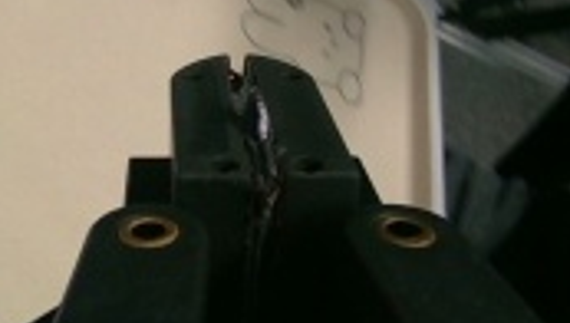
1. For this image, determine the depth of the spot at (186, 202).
The depth is 8.3 centimetres.
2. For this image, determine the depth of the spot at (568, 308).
The depth is 39.6 centimetres.
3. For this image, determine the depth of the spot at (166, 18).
The depth is 34.3 centimetres.
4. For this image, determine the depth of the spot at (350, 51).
The depth is 39.4 centimetres.
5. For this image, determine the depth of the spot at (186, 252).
The depth is 7.1 centimetres.
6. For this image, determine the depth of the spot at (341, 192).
The depth is 8.3 centimetres.
